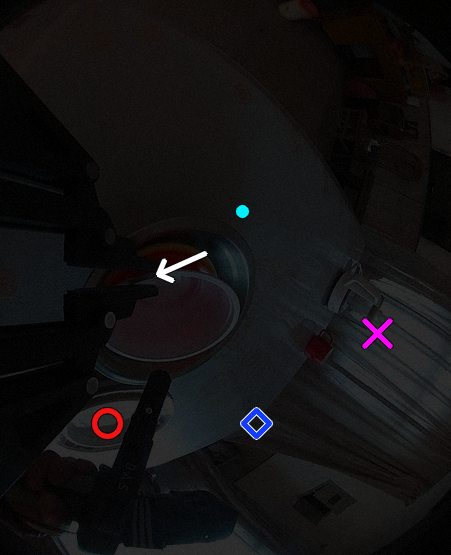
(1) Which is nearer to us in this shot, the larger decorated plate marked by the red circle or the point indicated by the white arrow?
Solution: point indicated by the white arrow
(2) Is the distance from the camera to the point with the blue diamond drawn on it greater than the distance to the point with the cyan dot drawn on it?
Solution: Yes.
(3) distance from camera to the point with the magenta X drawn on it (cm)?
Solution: 127.9
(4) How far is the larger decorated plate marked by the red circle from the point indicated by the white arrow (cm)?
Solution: 29.6
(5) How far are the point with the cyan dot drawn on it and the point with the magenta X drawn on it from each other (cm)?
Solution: 177.6
